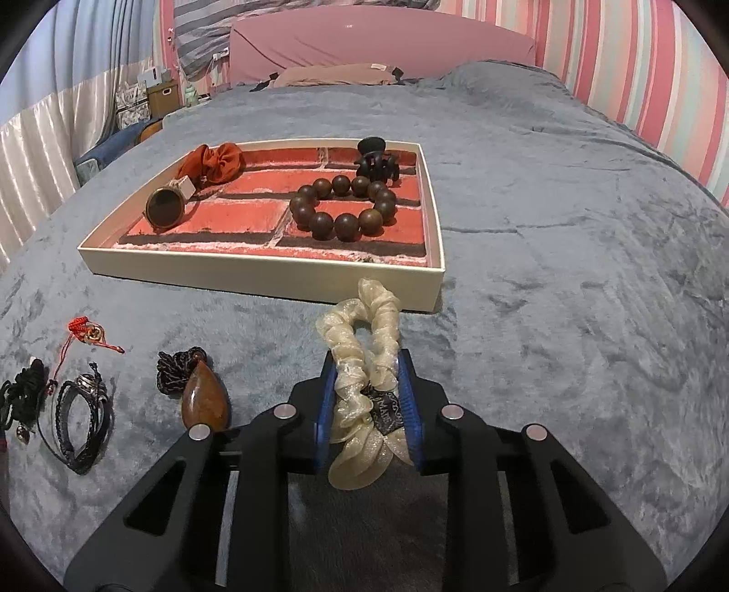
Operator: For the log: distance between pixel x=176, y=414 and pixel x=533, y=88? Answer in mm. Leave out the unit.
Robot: 1593
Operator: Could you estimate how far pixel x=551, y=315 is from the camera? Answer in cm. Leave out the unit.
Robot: 16.6
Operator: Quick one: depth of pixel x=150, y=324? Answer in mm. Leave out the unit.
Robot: 151
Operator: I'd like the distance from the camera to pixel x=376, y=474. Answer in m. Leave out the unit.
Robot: 0.091
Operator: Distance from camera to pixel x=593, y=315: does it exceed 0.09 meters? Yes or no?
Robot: Yes.
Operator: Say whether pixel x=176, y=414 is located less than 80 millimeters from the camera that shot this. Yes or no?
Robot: No.
